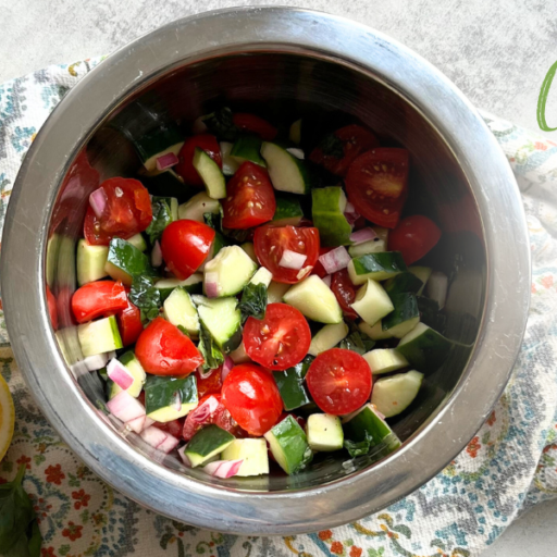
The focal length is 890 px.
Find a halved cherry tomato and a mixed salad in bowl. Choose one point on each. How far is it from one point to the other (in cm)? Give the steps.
Halved cherry tomato: pixel (379, 185), depth ≈ 31.6 cm
Mixed salad in bowl: pixel (260, 292), depth ≈ 31.3 cm
Difference across the image ≈ 5.7 cm
Depth difference = 31.6 - 31.3 = 0.3 cm
Total distance = sqrt(difference across the image^2 + depth difference^2) = sqrt(5.7^2 + 0.3^2) = 5.7 cm
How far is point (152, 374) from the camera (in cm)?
30.4
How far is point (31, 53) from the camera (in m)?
0.380
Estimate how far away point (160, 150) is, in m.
0.312
